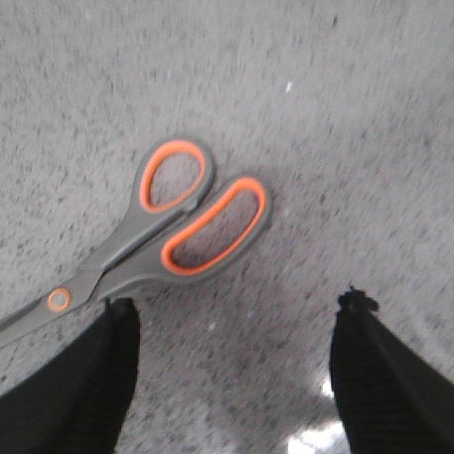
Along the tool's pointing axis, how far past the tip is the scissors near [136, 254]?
Roughly 12.8 cm ahead of the tips.
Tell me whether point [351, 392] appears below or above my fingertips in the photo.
Point [351, 392] appears below the fingertips in the photo.
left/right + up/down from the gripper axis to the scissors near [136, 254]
It's 5.0 cm to the left and 4.5 cm down in the gripper's frame.
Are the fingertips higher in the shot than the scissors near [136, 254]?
No.
